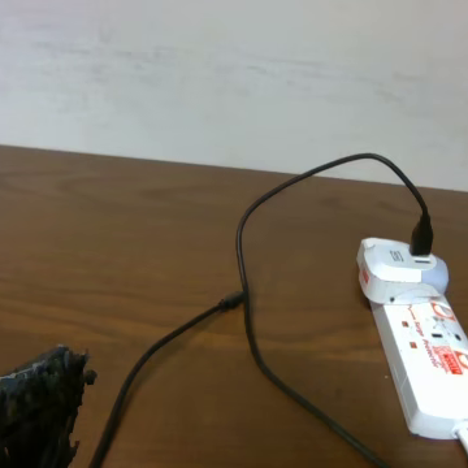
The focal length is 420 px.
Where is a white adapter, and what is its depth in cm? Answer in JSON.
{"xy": [450, 402], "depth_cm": 27.1}
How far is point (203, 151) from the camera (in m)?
0.607
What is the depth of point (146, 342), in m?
0.319
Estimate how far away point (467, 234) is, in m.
0.527
